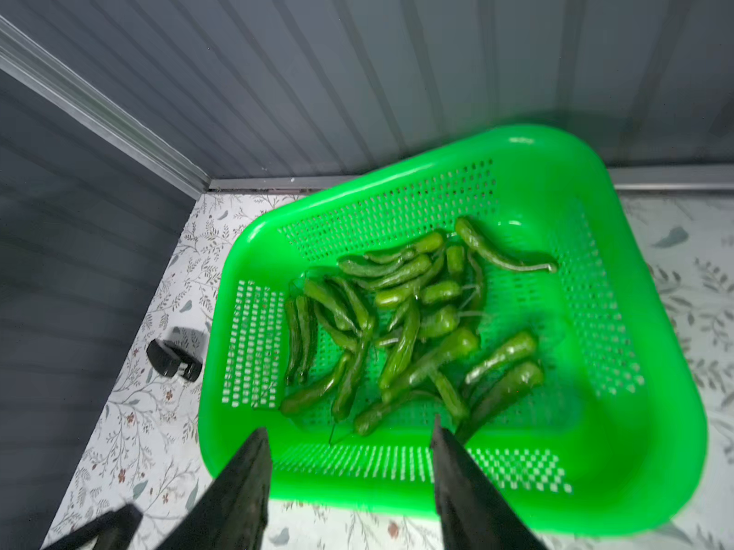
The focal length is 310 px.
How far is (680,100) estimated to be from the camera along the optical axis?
26.0 centimetres

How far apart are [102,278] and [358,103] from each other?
52.5 cm

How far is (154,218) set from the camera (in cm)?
58.8

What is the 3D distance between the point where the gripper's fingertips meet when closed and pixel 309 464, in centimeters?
21.6

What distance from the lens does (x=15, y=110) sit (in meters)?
0.416

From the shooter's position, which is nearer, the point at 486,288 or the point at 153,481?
the point at 486,288

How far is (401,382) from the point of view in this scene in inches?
12.14

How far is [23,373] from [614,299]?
745 millimetres

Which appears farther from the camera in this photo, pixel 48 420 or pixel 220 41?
pixel 48 420

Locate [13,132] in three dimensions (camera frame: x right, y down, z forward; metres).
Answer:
(-0.507, -0.191, 0.416)

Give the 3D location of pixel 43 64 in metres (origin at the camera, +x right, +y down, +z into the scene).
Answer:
(-0.460, -0.279, 0.413)

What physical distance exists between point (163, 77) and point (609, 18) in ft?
1.585

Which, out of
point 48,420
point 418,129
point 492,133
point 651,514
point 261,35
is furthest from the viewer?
point 48,420

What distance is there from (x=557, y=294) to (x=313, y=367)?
27.1 centimetres

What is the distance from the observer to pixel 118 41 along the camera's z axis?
358mm

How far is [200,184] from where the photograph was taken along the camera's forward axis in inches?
24.58

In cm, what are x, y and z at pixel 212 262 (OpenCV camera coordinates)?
(-27.2, -2.0, 53.1)

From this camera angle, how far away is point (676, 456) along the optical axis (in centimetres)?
16.7

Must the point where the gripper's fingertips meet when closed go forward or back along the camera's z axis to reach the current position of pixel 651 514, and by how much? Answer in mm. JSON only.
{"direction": "forward", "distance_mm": 68}

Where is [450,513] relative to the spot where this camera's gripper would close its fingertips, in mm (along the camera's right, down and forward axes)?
(26, 10, -12)

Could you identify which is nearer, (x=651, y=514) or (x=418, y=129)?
(x=651, y=514)

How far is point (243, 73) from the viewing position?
357mm

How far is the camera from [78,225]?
0.492 m

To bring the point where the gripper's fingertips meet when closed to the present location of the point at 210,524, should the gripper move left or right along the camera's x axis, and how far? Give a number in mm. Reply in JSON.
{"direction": "left", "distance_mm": 25}

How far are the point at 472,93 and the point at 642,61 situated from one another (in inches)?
4.95

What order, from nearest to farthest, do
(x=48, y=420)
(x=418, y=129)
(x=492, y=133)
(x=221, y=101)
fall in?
(x=492, y=133)
(x=418, y=129)
(x=221, y=101)
(x=48, y=420)

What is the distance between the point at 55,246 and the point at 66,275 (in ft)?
0.151
